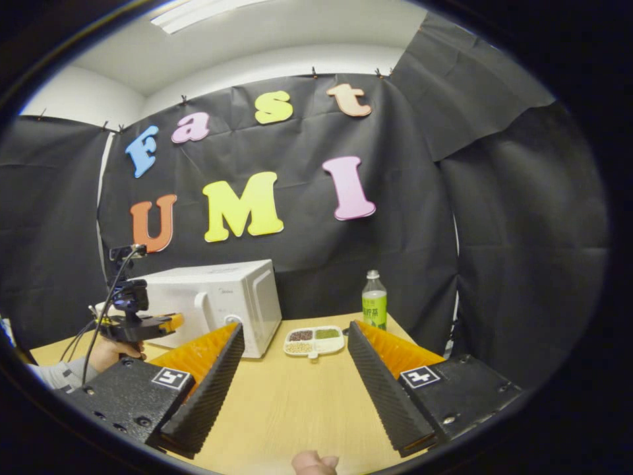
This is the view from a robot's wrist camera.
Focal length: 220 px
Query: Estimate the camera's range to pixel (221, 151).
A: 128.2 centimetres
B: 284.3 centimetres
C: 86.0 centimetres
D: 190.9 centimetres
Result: C: 86.0 centimetres
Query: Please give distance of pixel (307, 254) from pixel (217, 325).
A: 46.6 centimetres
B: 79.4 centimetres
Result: A: 46.6 centimetres
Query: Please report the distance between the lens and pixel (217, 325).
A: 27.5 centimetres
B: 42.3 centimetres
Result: B: 42.3 centimetres
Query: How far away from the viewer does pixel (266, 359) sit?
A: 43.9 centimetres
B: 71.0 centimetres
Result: A: 43.9 centimetres
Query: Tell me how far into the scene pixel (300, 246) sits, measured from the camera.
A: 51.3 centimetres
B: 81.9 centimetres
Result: B: 81.9 centimetres
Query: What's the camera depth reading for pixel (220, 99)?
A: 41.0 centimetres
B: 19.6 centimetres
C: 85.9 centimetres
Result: C: 85.9 centimetres
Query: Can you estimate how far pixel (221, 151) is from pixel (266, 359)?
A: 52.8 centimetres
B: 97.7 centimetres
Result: B: 97.7 centimetres
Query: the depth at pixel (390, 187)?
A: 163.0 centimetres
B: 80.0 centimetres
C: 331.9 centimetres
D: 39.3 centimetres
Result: B: 80.0 centimetres
